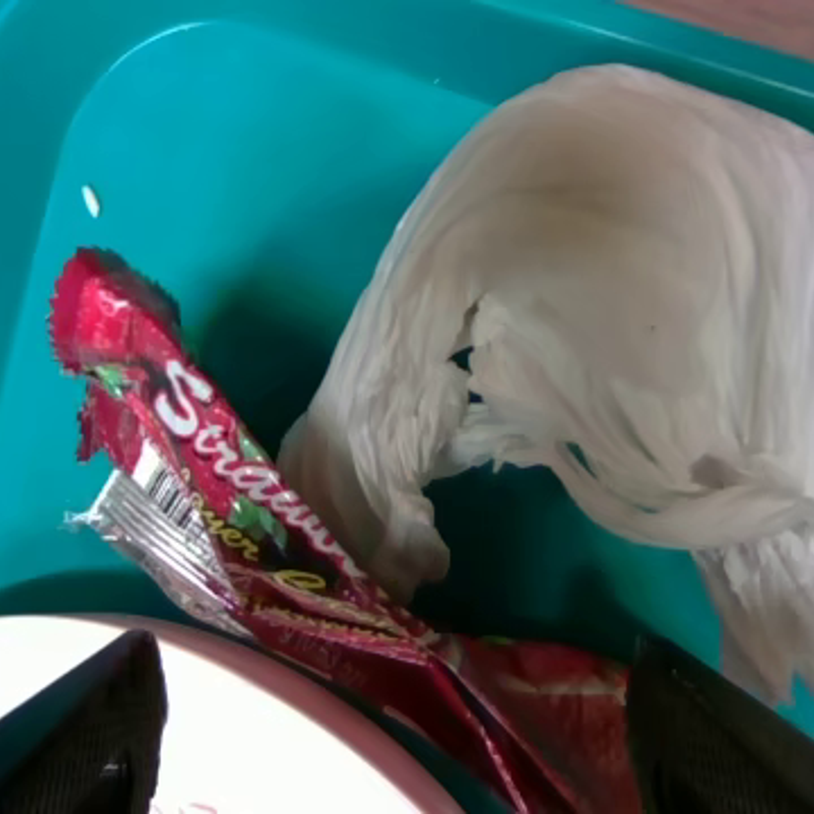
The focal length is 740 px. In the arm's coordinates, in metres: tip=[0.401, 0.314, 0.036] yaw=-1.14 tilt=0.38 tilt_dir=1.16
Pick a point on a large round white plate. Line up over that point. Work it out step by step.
Large round white plate: at (274, 749)
Spot straight below the gripper: (399, 656)
Offset right in the image ≈ -0.028 m
Offset up in the image ≈ -0.033 m
Image right, in the arm's axes = (cos(yaw), sin(yaw)) = (cos(-1.14), sin(-1.14)) = (0.418, -0.909)
Image up, in the arm's axes = (-sin(yaw), cos(yaw)) = (0.909, 0.418)
Move = offset right × image right + offset up × image up = -0.028 × (0.418, -0.909) + (-0.033) × (0.909, 0.418) = (-0.042, 0.012) m
New position = tip + move = (0.401, 0.314) + (-0.042, 0.012) = (0.359, 0.326) m
Length of the move = √((-0.042)² + 0.012²) = 0.044 m
Lined up before moving (within 0.02 m)? 0.044 ≥ 0.02, so no
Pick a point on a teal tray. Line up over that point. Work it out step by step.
Teal tray: at (254, 120)
Spot straight below the gripper: (399, 656)
Offset right in the image ≈ -0.036 m
Offset up in the image ≈ 0.079 m
Image right, in the arm's axes = (cos(yaw), sin(yaw)) = (cos(-1.14), sin(-1.14)) = (0.418, -0.909)
Image up, in the arm's axes = (-sin(yaw), cos(yaw)) = (0.909, 0.418)
Move = offset right × image right + offset up × image up = -0.036 × (0.418, -0.909) + 0.079 × (0.909, 0.418) = (0.057, 0.066) m
New position = tip + move = (0.401, 0.314) + (0.057, 0.066) = (0.458, 0.380) m
Length of the move = √(0.057² + 0.066²) = 0.087 m
Lined up before moving (within 0.02 m)? 0.087 ≥ 0.02, so no
